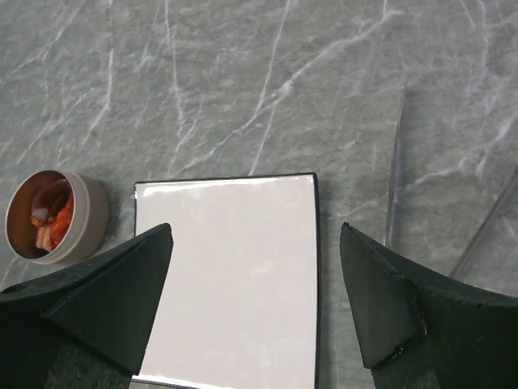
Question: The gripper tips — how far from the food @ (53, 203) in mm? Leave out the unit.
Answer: 331

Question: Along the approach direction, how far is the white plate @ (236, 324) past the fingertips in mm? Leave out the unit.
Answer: 20

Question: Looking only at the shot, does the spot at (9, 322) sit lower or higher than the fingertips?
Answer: lower

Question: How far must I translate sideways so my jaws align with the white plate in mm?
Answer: left: 23

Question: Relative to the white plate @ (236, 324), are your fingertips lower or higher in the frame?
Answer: higher

